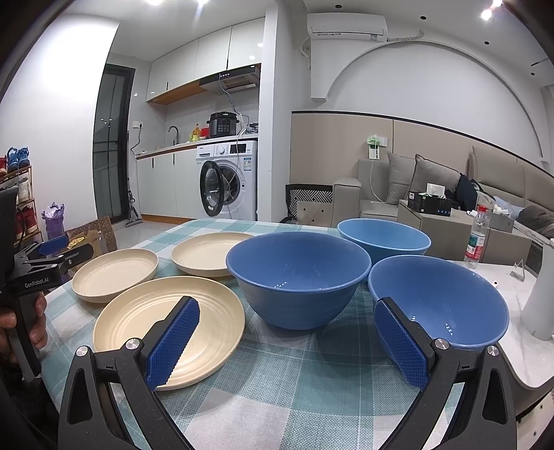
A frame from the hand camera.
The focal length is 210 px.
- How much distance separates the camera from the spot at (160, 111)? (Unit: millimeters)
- I'd say 2244 millimeters.
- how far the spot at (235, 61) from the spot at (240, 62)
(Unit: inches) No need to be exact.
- Estimated: 3 inches.
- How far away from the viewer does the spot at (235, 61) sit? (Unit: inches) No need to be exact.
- Maybe 60 inches.
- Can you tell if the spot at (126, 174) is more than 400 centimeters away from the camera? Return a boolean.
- false
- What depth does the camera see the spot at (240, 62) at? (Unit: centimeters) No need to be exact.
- About 152 centimeters from the camera.
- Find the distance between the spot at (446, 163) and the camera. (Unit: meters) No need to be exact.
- The camera is 1.59 meters from the spot at (446, 163).
